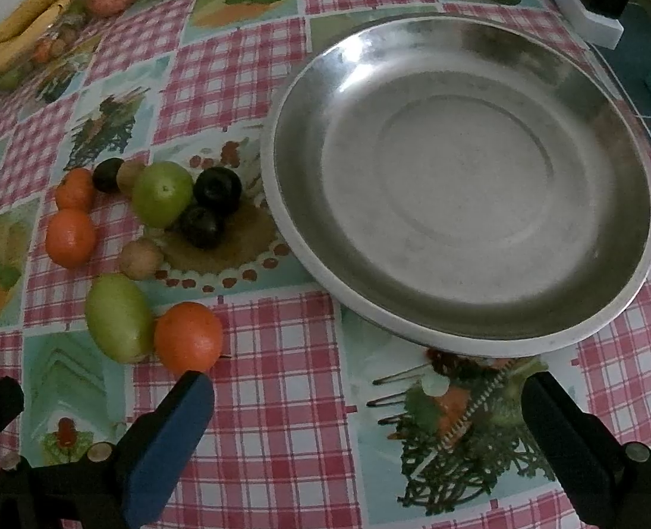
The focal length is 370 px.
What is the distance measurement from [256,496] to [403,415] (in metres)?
0.083

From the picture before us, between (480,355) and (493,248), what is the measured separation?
71 millimetres

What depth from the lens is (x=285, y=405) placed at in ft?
0.548

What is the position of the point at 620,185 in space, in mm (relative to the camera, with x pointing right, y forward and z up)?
(180, 166, 50)

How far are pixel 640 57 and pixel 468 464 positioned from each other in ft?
1.341

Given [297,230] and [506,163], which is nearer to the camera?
[297,230]

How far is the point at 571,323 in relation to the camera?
13.4 centimetres

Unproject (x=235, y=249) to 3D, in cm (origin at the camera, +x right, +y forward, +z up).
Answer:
(-5.1, 20.3, 0.8)

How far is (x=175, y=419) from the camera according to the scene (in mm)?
82

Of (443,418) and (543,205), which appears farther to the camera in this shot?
(543,205)

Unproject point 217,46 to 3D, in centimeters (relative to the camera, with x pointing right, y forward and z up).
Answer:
(-10.1, 27.3, 19.2)

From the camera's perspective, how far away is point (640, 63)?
0.219 meters

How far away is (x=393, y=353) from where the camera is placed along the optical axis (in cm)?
17.0

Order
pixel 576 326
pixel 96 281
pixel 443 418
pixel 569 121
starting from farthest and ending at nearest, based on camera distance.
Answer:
pixel 569 121 > pixel 96 281 > pixel 443 418 > pixel 576 326

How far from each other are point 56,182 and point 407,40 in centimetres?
30.8

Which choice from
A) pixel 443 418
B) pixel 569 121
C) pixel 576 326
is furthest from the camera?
pixel 569 121

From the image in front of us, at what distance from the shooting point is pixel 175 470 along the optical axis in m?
0.077

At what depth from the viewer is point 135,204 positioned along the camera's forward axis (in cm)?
18.5

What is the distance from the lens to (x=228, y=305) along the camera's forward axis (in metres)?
0.193

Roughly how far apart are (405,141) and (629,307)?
170 mm

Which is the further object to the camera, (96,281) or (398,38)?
(398,38)

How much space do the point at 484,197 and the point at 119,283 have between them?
0.680 ft

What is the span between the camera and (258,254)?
0.656 feet
